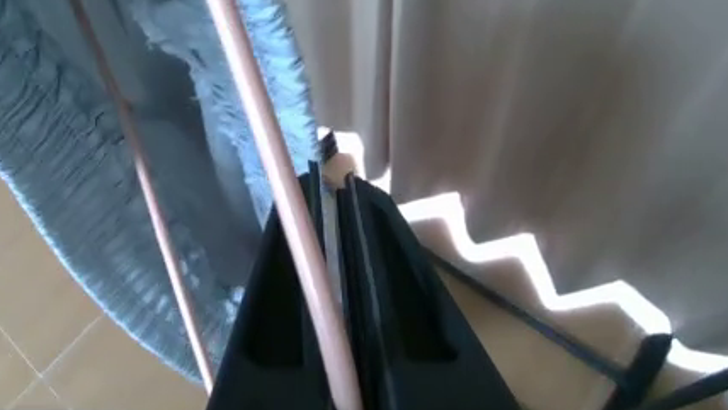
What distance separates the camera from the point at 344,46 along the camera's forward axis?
0.873 meters

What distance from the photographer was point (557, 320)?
102.3cm

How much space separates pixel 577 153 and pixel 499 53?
0.199 meters

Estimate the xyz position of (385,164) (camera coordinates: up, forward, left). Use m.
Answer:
(0.082, 1.117, -0.037)

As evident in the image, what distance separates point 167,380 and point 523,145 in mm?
762

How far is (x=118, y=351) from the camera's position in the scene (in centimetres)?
103.4

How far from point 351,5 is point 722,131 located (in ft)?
1.603

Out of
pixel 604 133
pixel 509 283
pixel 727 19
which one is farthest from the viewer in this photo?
pixel 509 283

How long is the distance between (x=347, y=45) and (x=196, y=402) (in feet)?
2.284

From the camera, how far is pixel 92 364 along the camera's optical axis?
102.3 cm

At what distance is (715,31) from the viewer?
0.593m

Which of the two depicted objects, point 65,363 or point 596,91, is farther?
point 65,363

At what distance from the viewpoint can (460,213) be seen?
111.3 cm

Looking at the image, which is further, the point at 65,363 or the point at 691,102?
the point at 65,363

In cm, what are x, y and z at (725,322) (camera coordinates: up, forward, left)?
(-18.6, 93.6, -56.5)

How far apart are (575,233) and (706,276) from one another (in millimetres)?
194

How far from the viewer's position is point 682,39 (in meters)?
0.618

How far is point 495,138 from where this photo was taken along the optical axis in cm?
90.0

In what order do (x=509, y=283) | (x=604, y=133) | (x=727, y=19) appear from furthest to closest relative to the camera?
(x=509, y=283), (x=604, y=133), (x=727, y=19)

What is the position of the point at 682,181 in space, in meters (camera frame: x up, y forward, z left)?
(0.031, 0.778, -0.415)

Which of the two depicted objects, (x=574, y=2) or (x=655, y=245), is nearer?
(x=574, y=2)

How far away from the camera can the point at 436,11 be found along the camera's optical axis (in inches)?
28.63

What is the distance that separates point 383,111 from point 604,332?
1.798ft
